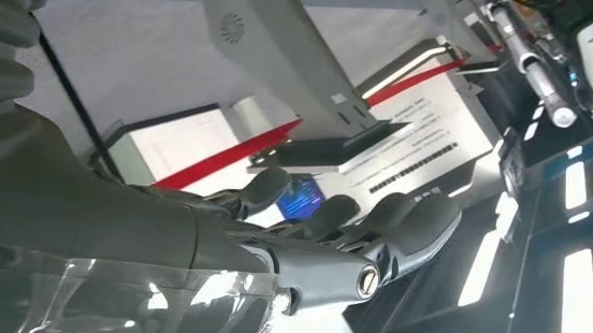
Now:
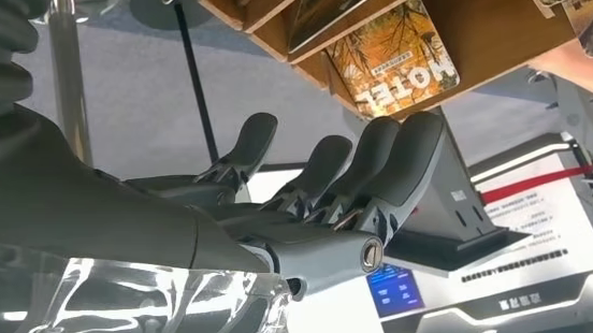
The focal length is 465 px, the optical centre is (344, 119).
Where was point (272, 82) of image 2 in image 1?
[134, 26]
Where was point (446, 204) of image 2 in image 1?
[328, 108]
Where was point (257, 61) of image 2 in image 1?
[110, 5]
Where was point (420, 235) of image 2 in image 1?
[310, 141]
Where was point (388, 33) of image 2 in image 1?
out of view
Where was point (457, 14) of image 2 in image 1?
out of view
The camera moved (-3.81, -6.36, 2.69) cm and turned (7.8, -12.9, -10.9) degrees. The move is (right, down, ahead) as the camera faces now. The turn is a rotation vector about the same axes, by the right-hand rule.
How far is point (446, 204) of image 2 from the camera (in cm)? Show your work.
In image 1: (328, 108)
Lens distortion: small
With the camera's turn undone = (328, 108) rotated by (-7.8, 12.9, 10.9) degrees = (430, 179)
Shift in y = 179 - 204 = -25 px
Pixels from centre = 179 - 119 = 60 px
Depth = (focal length * move down - pixels from centre * move ahead) / shift = (465 * (-6.36) - 60 * 2.69) / (-25) = (-2957.4 - 161.4) / (-25) = -3118.8 / (-25) = 124.8 cm
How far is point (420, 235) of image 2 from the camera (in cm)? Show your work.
In image 1: (310, 141)
Lens distortion: small
With the camera's turn undone = (310, 141) rotated by (-7.8, 12.9, 10.9) degrees = (405, 209)
Shift in y = 209 - 235 = -26 px
Pixels from centre = 209 - 119 = 90 px
Depth = (focal length * move down - pixels from centre * move ahead) / shift = (465 * (-6.36) - 90 * 2.69) / (-26) = (-2957.4 - 242.1) / (-26) = -3199.5 / (-26) = 123.1 cm
